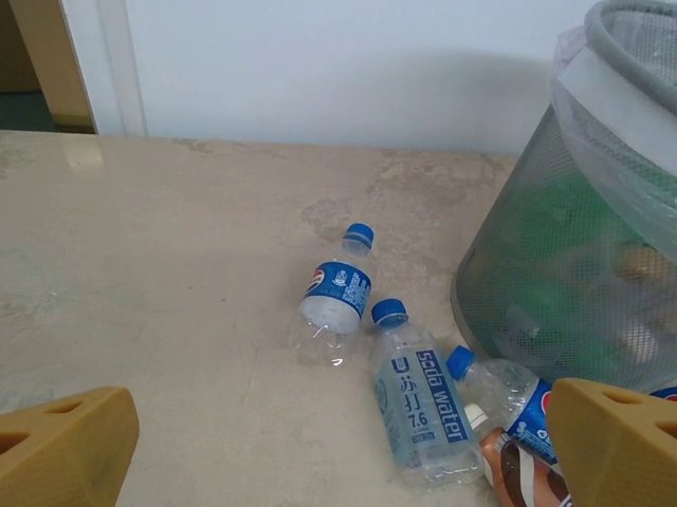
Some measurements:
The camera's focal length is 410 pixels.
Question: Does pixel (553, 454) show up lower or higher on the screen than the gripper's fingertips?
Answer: lower

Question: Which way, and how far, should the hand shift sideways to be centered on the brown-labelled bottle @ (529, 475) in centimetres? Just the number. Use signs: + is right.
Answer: 14.2

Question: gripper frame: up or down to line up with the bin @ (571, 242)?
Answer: down

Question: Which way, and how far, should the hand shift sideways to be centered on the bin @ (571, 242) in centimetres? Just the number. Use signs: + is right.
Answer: 16.8

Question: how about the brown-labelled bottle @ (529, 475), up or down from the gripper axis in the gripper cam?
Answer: down

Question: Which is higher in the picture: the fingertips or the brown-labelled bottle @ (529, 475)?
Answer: the fingertips

